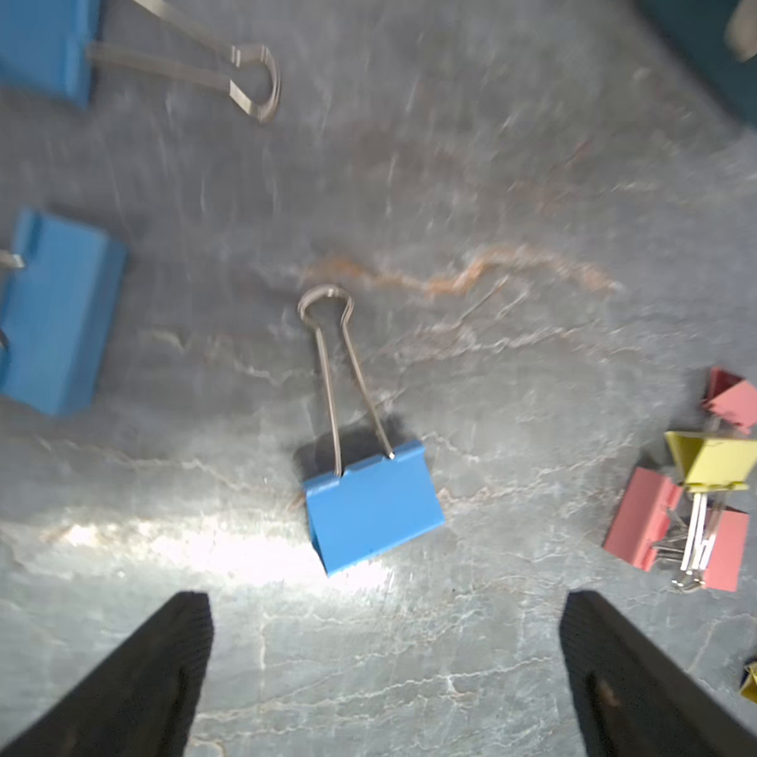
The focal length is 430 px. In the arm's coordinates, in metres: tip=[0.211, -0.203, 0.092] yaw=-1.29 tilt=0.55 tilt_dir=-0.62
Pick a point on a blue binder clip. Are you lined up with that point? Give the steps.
Blue binder clip: pixel (371, 506)
Where the gripper would land: (288, 480)
Offset right in the image ≈ 0.027 m
Offset up in the image ≈ -0.008 m
Image right, in the arm's axes = (cos(yaw), sin(yaw)) = (cos(-1.29), sin(-1.29)) = (0.277, -0.961)
Image up, in the arm's axes = (-sin(yaw), cos(yaw)) = (0.961, 0.277)
Move = offset right · image right + offset up · image up = 0.027 · (0.277, -0.961) + (-0.008) · (0.961, 0.277) = (0.000, -0.028) m
Target = tip + move = (0.211, -0.203) + (0.000, -0.028) = (0.211, -0.231) m
Length of the move = √(0.000² + (-0.028)²) = 0.028 m
Lined up (within 0.02 m)? 0.028 ≥ 0.02, so no
